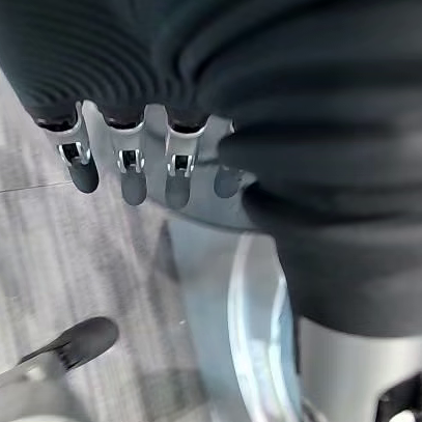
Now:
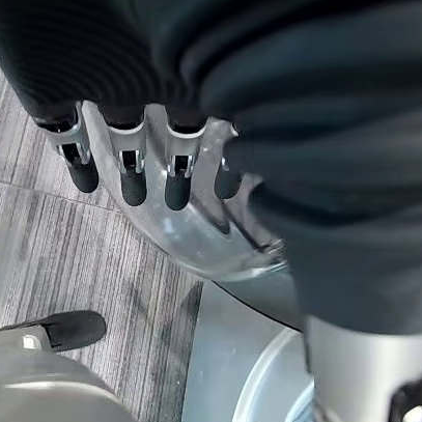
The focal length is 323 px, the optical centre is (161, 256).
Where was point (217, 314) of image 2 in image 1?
[191, 246]
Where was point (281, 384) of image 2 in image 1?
[260, 291]
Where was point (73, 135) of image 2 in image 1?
on the gripper
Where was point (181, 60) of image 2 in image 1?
on the gripper
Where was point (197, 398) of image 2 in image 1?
[202, 329]
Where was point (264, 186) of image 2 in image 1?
on the gripper
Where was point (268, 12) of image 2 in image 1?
on the gripper
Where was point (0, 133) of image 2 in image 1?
out of view
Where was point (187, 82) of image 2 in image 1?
on the gripper
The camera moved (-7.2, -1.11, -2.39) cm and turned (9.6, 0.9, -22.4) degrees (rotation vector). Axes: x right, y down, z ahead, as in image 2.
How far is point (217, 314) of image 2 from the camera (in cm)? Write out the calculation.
Match in image 1: (191, 246)
Lens distortion: small
Corrected for the turn = (191, 246) rotated by (-9.6, -0.9, 22.4) degrees = (177, 310)
Parallax in x = 177 − 217 = -40 px
Pixels from centre = 177 − 161 = 16 px
Depth = (focal length × move right − pixels from centre × move ahead) / parallax = (323 × (-7.2) − 16 × (-2.39)) / (-40) = (-2325.6 − (-38.24)) / (-40) = -2287.36 / (-40) = 57.2 cm
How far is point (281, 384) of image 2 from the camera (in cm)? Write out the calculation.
Match in image 1: (260, 291)
Lens distortion: small
Corrected for the turn = (260, 291) rotated by (-9.6, -0.9, 22.4) degrees = (226, 382)
Parallax in x = 226 − 281 = -55 px
Pixels from centre = 226 − 161 = 65 px
Depth = (focal length × move right − pixels from centre × move ahead) / parallax = (323 × (-7.2) − 65 × (-2.39)) / (-55) = (-2325.6 − (-155.35)) / (-55) = -2170.25 / (-55) = 39.5 cm
